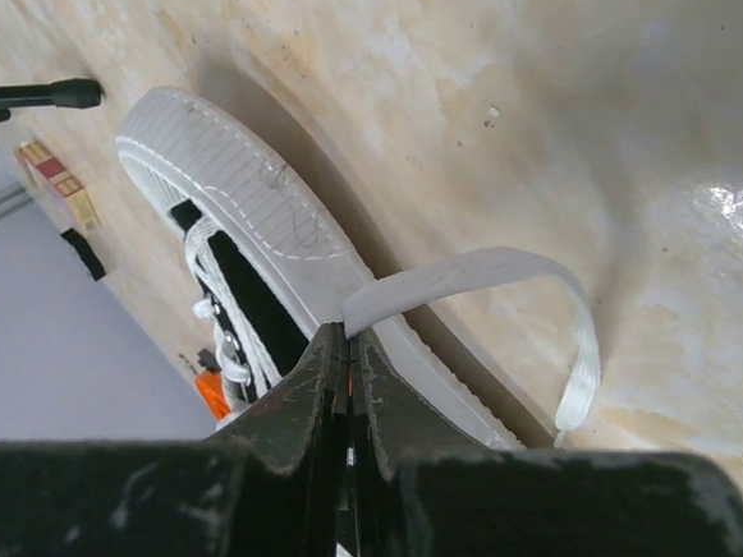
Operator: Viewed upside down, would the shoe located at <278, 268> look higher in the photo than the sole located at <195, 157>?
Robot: Yes
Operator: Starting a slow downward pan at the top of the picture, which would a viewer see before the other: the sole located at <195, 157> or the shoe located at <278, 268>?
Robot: The sole
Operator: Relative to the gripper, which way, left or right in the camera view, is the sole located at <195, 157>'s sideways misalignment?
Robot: Left
